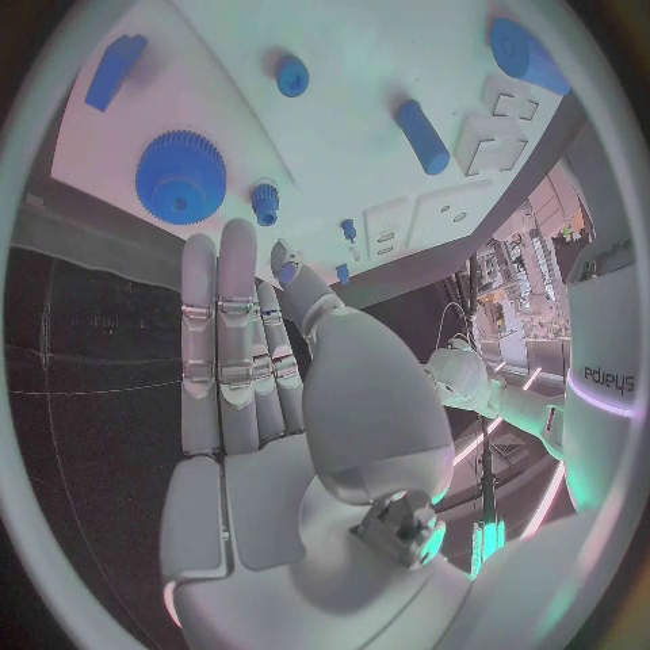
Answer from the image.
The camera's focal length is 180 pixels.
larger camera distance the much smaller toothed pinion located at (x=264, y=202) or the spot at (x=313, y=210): spot at (x=313, y=210)
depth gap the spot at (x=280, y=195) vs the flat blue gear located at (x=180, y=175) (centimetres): 7
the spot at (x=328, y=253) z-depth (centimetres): 25
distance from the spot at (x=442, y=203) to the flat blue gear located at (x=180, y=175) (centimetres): 25
